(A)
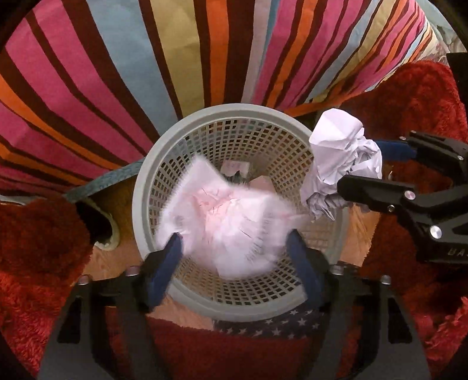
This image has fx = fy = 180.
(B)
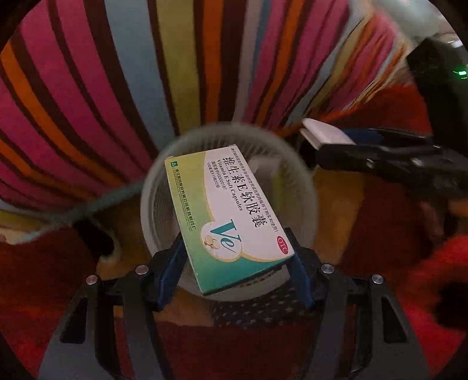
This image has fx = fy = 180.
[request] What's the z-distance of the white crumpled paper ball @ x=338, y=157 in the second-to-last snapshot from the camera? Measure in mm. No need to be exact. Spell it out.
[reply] eighty-four millimetres
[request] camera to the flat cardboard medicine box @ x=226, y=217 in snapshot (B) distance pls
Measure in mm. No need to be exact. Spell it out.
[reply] ninety-eight millimetres
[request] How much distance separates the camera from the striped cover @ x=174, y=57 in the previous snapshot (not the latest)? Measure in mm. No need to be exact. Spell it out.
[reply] one hundred twenty-three millimetres
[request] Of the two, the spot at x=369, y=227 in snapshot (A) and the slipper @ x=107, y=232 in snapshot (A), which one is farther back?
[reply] the spot at x=369, y=227 in snapshot (A)
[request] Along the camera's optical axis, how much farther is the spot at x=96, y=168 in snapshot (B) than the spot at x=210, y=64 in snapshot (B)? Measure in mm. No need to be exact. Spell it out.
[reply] fifty millimetres
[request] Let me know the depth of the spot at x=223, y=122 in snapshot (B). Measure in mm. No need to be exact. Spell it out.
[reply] two hundred fifty-three millimetres
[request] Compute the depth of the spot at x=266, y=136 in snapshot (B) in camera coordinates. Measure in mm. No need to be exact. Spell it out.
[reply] two hundred forty-nine millimetres
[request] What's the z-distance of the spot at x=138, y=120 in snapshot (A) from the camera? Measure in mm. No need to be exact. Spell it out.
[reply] one hundred eighty-six millimetres
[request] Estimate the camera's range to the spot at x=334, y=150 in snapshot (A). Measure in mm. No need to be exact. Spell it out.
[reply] eighty-four millimetres
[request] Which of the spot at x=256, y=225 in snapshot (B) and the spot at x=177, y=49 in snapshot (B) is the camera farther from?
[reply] the spot at x=177, y=49 in snapshot (B)
